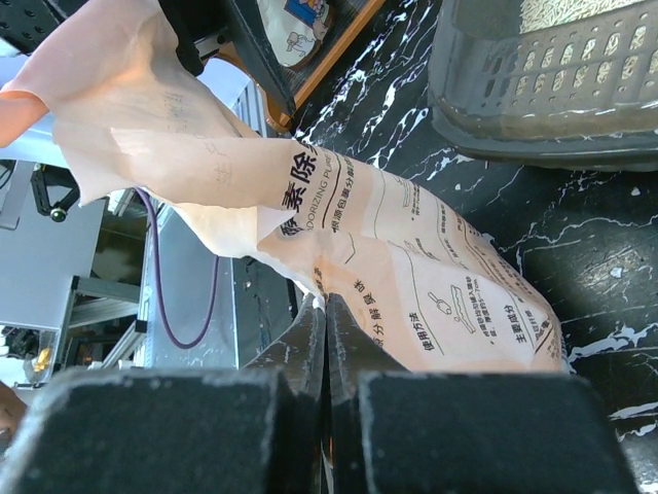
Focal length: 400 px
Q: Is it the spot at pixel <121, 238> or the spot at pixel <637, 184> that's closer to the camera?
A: Of the spot at pixel <121, 238> and the spot at pixel <637, 184>, the lower depth value goes to the spot at pixel <637, 184>.
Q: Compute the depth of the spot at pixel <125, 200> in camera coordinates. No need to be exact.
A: In camera coordinates, the spot at pixel <125, 200> has a depth of 146 cm.
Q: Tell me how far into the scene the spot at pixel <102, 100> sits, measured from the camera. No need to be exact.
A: The camera's distance to the spot at pixel <102, 100> comes out to 14 cm.
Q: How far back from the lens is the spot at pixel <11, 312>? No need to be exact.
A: From the lens, the spot at pixel <11, 312> is about 200 cm away.
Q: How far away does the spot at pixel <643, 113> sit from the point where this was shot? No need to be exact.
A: From the viewpoint of this photo, the spot at pixel <643, 113> is 17 cm away.
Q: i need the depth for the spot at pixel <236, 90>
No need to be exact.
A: The spot at pixel <236, 90> appears at a camera distance of 80 cm.
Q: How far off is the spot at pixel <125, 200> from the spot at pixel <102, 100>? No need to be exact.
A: The spot at pixel <102, 100> and the spot at pixel <125, 200> sit about 149 cm from each other.
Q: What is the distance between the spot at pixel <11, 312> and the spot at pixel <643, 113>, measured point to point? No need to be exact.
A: A straight line from the spot at pixel <11, 312> to the spot at pixel <643, 113> would be 256 cm long.
